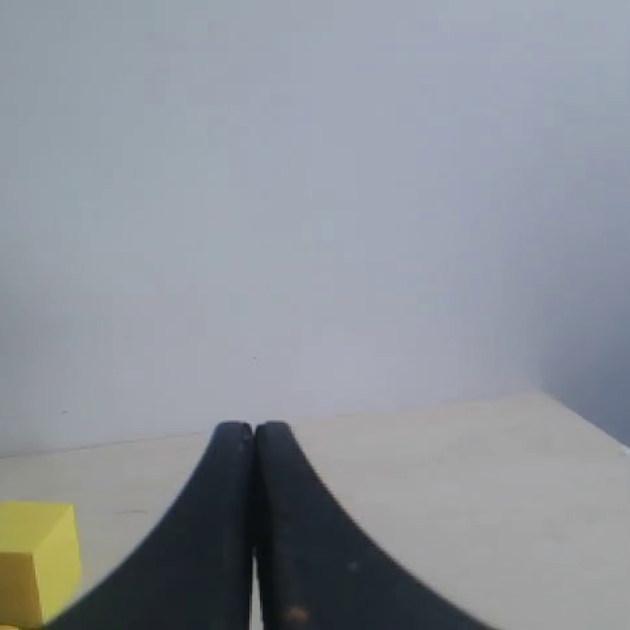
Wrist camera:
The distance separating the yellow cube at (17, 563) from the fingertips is 38 centimetres.
